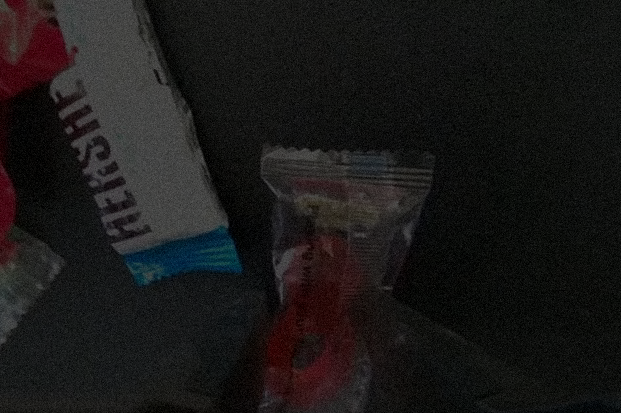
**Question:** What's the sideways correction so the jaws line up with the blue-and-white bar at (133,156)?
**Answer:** 1.6 inches left

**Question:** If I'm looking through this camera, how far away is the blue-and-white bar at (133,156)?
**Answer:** 3.3 inches

